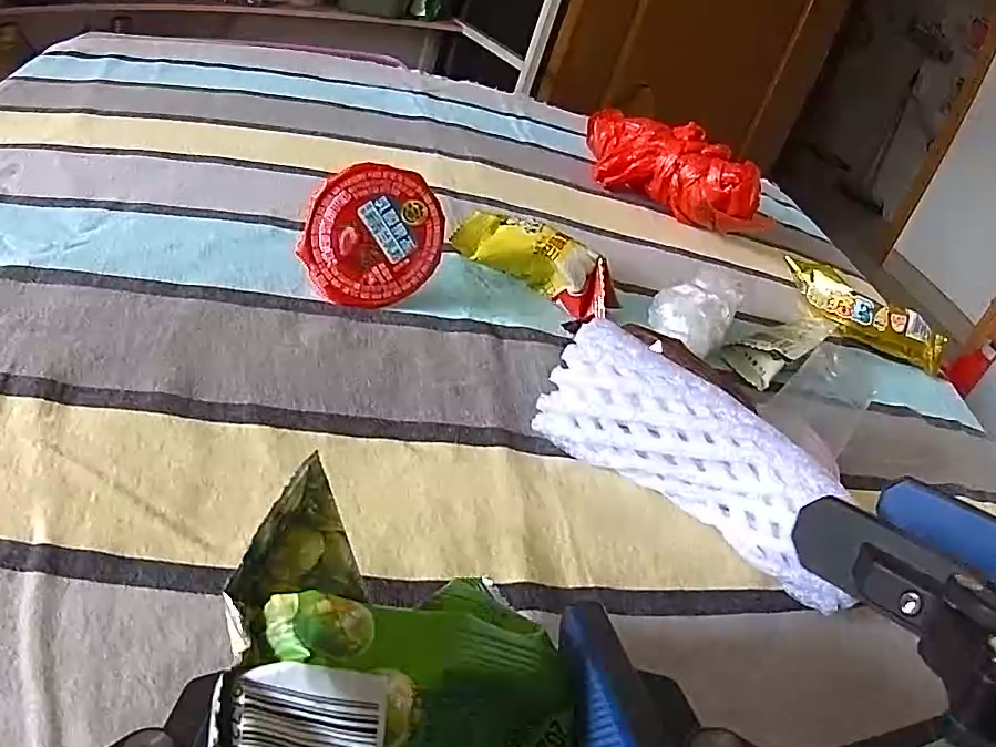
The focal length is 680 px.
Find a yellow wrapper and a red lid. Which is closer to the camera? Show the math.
Yellow wrapper: pixel (889, 330), depth ≈ 30.5 cm
Red lid: pixel (372, 241), depth ≈ 20.8 cm
Compare the depths: 20.8 < 30.5
Closer to the camera: red lid
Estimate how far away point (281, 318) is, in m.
0.203
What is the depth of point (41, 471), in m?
0.141
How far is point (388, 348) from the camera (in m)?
0.206
